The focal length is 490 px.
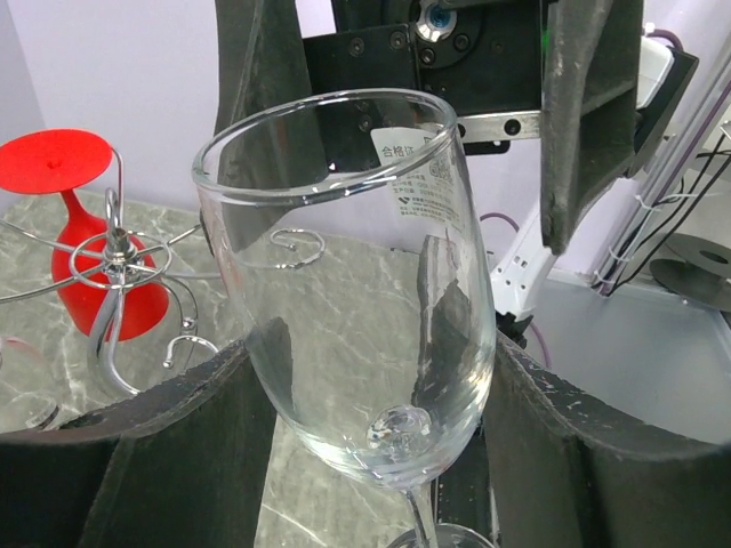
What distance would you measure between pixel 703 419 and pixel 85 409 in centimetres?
83.4

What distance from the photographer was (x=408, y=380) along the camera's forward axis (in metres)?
0.093

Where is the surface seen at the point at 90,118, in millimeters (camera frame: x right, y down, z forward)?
(-453, -259, 852)

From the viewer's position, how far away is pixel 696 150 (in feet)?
2.298

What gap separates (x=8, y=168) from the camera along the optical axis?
34.7cm

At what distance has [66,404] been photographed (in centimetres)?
59.2

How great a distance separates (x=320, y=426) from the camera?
0.100 meters

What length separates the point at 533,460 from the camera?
0.079m

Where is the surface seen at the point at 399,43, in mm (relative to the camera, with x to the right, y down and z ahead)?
(12, -80, 171)

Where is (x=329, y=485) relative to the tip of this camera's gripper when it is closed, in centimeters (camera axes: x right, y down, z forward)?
(-4.5, 22.0, 40.6)

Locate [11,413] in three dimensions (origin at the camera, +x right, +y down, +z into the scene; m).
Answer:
(-0.391, 0.156, 0.574)

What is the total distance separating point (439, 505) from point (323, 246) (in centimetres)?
55.0

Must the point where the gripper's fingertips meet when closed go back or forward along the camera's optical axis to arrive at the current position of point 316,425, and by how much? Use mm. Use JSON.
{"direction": "back", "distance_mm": 49}

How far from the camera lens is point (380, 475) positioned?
0.104m

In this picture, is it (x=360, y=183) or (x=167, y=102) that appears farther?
(x=167, y=102)

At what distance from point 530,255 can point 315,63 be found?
16.56 inches

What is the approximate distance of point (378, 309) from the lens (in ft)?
0.280

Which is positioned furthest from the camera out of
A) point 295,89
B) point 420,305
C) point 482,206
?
point 482,206

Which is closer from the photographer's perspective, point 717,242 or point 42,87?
point 42,87

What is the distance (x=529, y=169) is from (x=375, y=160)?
736 millimetres

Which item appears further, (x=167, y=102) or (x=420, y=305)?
(x=167, y=102)

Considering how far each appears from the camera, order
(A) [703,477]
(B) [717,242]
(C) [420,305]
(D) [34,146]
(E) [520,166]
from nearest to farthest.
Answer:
(A) [703,477] < (C) [420,305] < (D) [34,146] < (E) [520,166] < (B) [717,242]

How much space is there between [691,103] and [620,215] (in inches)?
8.08

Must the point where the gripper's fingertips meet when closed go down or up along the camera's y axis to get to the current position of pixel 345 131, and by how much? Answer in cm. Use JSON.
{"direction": "up", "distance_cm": 5.0}

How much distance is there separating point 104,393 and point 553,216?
635mm

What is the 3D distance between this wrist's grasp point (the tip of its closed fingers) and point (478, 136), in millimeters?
85

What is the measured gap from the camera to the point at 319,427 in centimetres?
10.0
